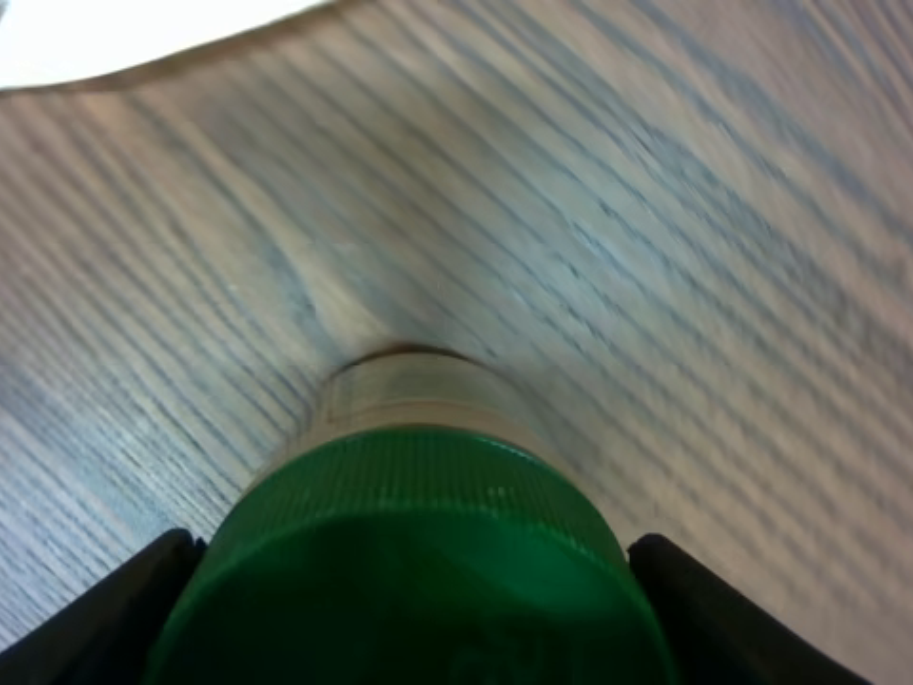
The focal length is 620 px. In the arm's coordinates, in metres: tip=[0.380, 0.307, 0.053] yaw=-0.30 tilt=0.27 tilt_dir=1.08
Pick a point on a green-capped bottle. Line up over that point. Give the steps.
Green-capped bottle: pixel (421, 524)
Going straight down, the gripper lands at: (430, 566)
Gap right in the picture ~ -0.002 m
Gap up in the picture ~ 0.018 m
Picture right, in the arm's axes = (cos(yaw), sin(yaw)) = (cos(-0.30), sin(-0.30)) = (0.955, -0.296)
Picture up, in the arm's axes = (-sin(yaw), cos(yaw)) = (0.296, 0.955)
Move = gap right * picture right + gap up * picture up = -0.002 * (0.955, -0.296) + 0.018 * (0.296, 0.955) = (0.003, 0.018) m
New position = tip + move = (0.380, 0.307) + (0.003, 0.018) = (0.383, 0.325) m
Length of the move = sqrt(0.003**2 + 0.018**2) = 0.018 m
Already lined up (within 0.02 m)? 0.018 < 0.02, so yes
